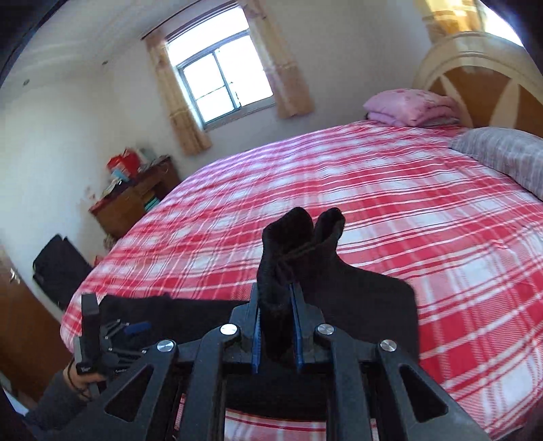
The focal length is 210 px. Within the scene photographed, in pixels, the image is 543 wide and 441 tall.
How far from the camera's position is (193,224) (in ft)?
2.17

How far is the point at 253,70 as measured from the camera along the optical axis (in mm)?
1824

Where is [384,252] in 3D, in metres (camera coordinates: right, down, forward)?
(0.173, 0.030, 0.294)

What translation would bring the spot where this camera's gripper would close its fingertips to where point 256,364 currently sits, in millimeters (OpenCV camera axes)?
(-7, 12, -64)

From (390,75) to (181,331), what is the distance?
8.340 feet

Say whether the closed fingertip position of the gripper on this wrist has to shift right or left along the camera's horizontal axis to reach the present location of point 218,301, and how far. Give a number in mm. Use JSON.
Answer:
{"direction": "left", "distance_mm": 93}

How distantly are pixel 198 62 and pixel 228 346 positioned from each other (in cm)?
288.2

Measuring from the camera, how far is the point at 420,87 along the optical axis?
94.1 cm

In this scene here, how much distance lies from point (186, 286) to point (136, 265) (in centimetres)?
29.6

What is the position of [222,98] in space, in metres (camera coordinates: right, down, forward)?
(-0.609, -1.621, 2.074)

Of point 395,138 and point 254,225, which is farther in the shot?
point 395,138

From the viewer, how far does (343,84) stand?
1.70 meters

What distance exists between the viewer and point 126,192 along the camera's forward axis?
1757 millimetres

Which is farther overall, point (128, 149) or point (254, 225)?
point (128, 149)

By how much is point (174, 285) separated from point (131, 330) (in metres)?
0.15

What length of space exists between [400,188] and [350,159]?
291mm

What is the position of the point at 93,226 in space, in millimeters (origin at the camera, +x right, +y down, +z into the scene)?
(-2088, -80, 1756)

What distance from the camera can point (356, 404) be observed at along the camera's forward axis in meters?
0.04

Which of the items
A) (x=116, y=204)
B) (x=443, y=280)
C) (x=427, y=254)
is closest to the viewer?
(x=443, y=280)

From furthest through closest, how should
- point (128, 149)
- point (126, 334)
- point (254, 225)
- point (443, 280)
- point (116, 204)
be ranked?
1. point (128, 149)
2. point (116, 204)
3. point (254, 225)
4. point (126, 334)
5. point (443, 280)

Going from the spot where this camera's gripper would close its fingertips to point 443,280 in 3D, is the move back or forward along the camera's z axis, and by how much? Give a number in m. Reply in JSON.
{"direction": "forward", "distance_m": 0.065}

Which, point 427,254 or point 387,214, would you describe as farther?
point 387,214

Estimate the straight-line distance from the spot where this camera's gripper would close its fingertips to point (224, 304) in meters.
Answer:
0.22

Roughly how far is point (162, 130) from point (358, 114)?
246.3 cm

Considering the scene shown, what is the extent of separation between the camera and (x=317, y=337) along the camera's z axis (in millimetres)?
75

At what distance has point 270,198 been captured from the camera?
2.012ft

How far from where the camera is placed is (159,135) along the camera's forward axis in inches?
91.62
